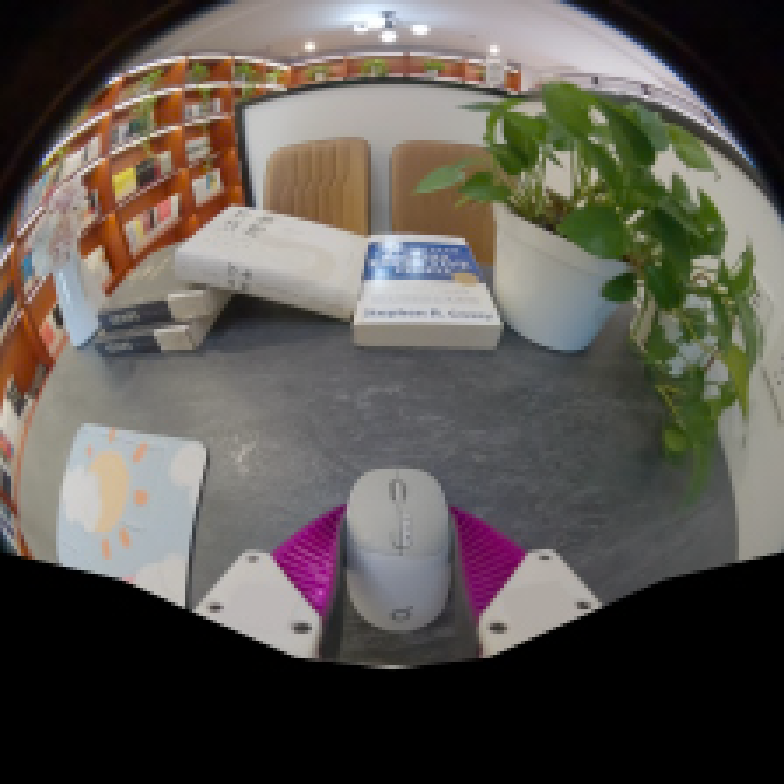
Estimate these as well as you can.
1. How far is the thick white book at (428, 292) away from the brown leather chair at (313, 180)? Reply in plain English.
Straight-line distance, the thick white book at (428, 292) to the brown leather chair at (313, 180): 0.965 metres.
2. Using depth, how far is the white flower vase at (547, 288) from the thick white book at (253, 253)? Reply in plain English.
The distance from the white flower vase at (547, 288) to the thick white book at (253, 253) is 0.290 metres.
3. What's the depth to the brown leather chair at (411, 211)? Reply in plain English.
The brown leather chair at (411, 211) has a depth from the camera of 0.753 metres.
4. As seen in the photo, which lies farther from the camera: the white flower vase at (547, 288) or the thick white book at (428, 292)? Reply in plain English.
Of the white flower vase at (547, 288) and the thick white book at (428, 292), the one farther from the camera is the thick white book.
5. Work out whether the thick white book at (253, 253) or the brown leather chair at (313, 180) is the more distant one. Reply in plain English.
Looking at the thick white book at (253, 253) and the brown leather chair at (313, 180), the one further back is the brown leather chair.
